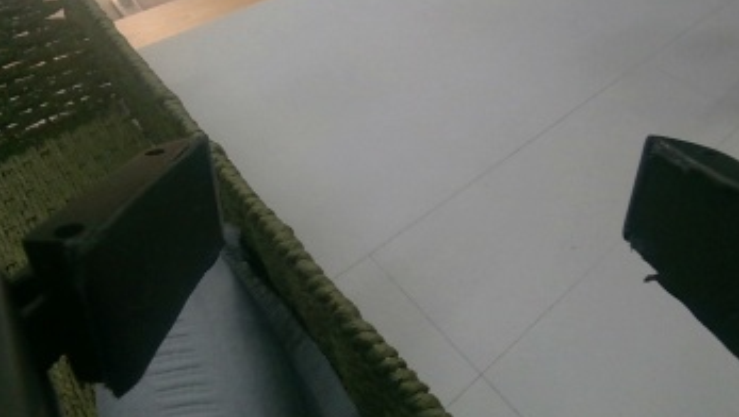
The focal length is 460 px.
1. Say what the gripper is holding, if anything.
Nothing visible
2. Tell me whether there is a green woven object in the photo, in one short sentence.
Yes, there is a green woven object on the left side.
3. Along the viewing direction, how far away is the spot at pixel (x=735, y=215) (millimeters)? Answer in a sentence.
From the viewpoint of this photo, the spot at pixel (x=735, y=215) is 66 mm away.
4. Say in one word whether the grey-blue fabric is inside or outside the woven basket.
Inside
